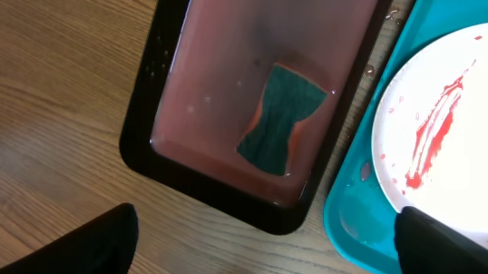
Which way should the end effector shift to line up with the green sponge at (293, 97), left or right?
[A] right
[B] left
A
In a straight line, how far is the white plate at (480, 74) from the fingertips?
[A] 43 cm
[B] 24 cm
B
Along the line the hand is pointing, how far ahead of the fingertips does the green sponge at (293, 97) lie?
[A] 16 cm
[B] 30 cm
A
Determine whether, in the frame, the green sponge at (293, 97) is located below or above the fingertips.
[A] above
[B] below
A
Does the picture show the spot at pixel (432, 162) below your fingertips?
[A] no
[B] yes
A
